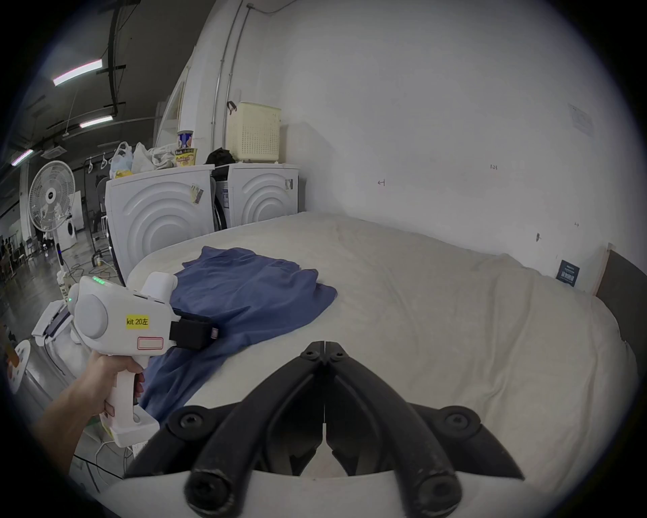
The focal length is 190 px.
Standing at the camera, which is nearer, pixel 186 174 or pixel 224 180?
pixel 186 174

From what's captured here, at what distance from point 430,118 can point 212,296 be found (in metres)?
1.26

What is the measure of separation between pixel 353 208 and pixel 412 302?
98.2cm

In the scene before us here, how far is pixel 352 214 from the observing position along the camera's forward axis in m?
1.28

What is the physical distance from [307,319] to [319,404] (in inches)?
10.08

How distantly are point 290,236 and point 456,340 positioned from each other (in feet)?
2.12

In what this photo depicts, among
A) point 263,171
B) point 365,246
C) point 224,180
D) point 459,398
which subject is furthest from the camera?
point 263,171

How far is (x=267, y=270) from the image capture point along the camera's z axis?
0.44 m

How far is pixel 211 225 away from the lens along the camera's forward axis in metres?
0.91

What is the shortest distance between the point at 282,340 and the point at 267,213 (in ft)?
3.43

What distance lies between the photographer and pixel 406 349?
0.27 m

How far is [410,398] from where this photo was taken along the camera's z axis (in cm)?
19.1

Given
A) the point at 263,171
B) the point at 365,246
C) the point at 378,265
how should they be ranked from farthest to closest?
the point at 263,171, the point at 365,246, the point at 378,265

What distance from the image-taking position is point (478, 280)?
1.548 feet

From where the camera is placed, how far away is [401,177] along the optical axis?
99.2 centimetres

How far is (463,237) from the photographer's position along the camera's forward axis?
2.812 feet

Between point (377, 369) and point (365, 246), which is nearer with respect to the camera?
point (377, 369)

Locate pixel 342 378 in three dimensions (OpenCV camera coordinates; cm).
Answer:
(0.9, 5.3, 7.5)

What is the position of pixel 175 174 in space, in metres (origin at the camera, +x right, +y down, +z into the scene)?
(-0.689, -0.393, 0.663)

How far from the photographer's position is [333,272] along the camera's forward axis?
49.6 centimetres

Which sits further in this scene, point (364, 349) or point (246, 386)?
point (364, 349)

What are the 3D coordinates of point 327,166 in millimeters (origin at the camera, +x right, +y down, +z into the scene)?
(31, -676, 1289)

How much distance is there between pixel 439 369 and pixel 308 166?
4.928 ft
